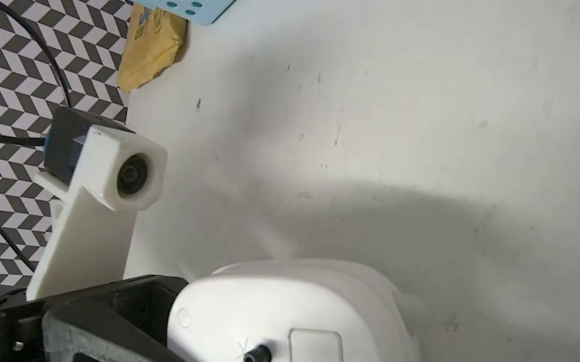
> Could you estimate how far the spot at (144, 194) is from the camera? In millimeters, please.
Approximately 164mm.
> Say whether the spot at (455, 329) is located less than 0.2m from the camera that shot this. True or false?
true
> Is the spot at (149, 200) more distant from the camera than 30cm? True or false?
false
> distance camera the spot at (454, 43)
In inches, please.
Somewhere near 5.6in.
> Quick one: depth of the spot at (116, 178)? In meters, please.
Roughly 0.150m.
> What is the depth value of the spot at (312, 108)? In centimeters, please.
It's about 19.1cm away.
